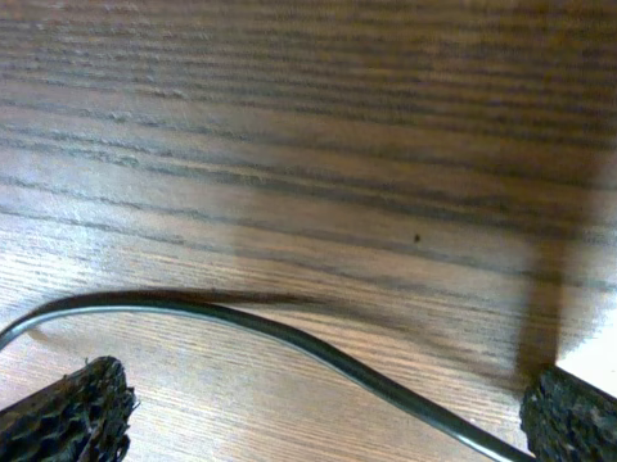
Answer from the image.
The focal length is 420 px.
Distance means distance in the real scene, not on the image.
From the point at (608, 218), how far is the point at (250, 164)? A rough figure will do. Somewhere around 72 mm.
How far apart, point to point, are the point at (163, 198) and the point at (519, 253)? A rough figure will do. Around 82 mm, point to point.
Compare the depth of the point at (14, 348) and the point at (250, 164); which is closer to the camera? That's the point at (250, 164).
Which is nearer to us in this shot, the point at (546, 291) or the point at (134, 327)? The point at (546, 291), I think.
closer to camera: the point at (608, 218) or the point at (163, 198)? The point at (608, 218), it seems.
